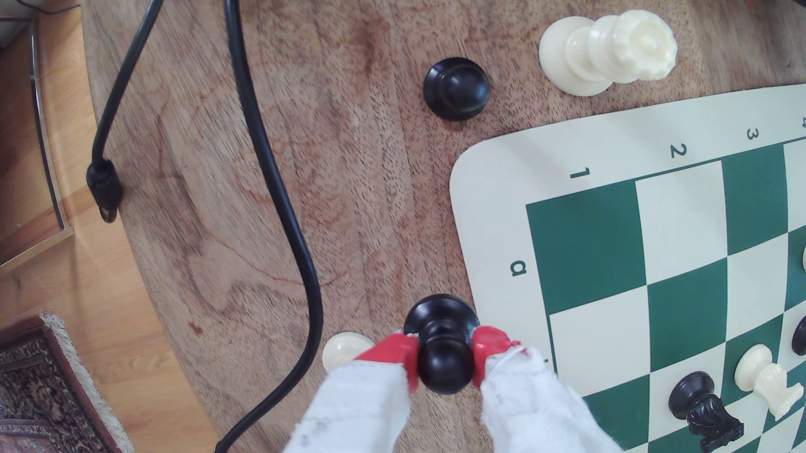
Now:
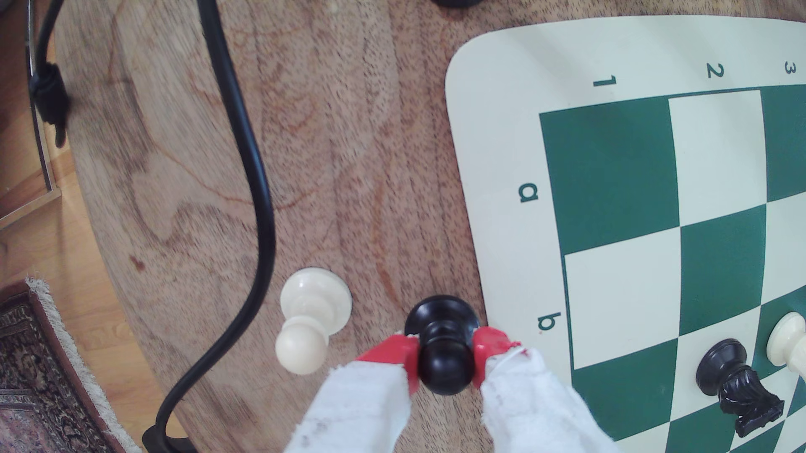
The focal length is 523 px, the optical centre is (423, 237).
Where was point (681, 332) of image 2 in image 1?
[653, 369]
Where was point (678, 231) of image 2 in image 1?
[645, 288]
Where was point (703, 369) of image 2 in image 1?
[674, 397]
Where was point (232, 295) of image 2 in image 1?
[281, 353]
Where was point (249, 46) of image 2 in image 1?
[286, 154]
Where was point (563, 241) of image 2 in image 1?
[547, 304]
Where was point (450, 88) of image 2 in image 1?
[453, 188]
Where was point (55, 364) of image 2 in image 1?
[71, 396]
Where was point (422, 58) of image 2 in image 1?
[430, 164]
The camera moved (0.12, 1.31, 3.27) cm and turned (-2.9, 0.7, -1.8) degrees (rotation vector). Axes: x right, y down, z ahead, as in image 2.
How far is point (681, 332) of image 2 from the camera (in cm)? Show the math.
In image 1: (653, 369)
Lens distortion: too large to triangulate
Depth by eye ≈ 14.1 cm
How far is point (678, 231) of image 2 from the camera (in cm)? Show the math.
In image 1: (645, 288)
Lens distortion: too large to triangulate
Depth by eye ≈ 12.9 cm
